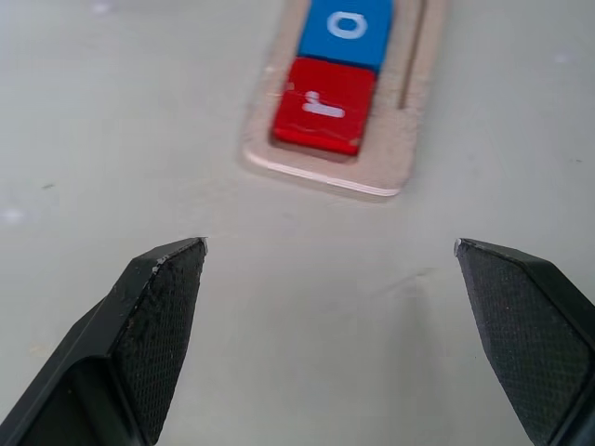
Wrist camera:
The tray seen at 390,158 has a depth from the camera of 12.4 centimetres.
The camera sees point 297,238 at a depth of 12.0 centimetres.
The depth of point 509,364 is 7.6 centimetres.
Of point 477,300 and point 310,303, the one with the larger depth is point 310,303.
